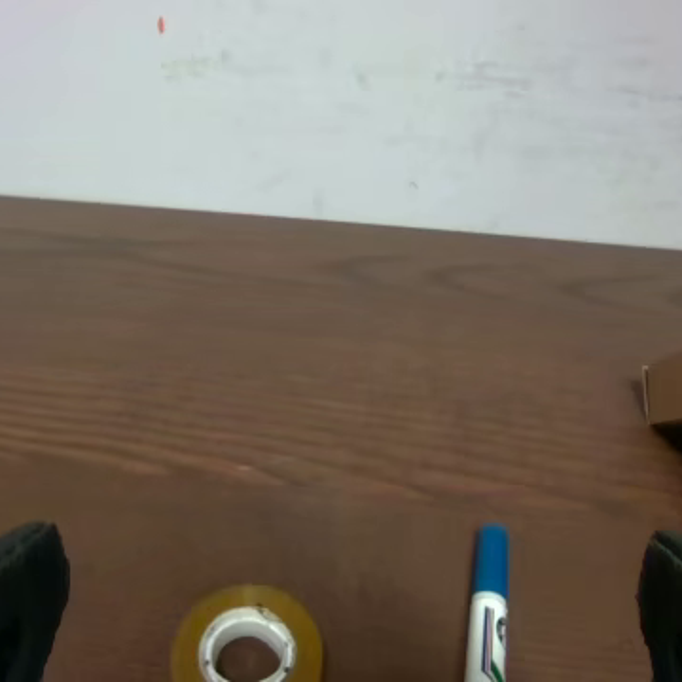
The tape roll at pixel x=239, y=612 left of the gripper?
Yes
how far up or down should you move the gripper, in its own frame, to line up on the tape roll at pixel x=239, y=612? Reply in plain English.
It's 12.7 centimeters down in the gripper's frame.
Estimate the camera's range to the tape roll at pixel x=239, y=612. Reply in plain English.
It's roughly 23.8 centimeters from the lens.
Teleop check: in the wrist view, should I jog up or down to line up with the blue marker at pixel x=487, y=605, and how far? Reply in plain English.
Moving 13.4 centimeters down aligns it.
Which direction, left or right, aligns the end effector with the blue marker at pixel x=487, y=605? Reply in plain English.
Right, that's it.
